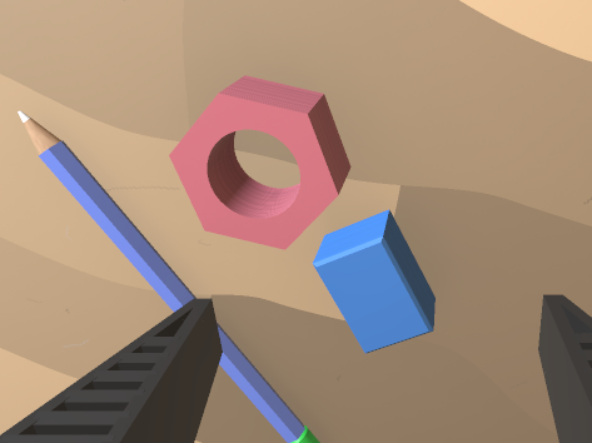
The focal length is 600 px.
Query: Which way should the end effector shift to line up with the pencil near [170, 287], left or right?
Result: left
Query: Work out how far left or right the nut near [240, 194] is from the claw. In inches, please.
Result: left 1.5 inches
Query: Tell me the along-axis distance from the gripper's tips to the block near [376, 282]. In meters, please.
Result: about 0.016 meters
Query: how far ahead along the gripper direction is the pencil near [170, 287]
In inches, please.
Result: about 1.2 inches
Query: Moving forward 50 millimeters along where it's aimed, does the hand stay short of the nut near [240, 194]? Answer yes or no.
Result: no
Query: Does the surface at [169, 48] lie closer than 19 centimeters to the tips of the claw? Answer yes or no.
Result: yes
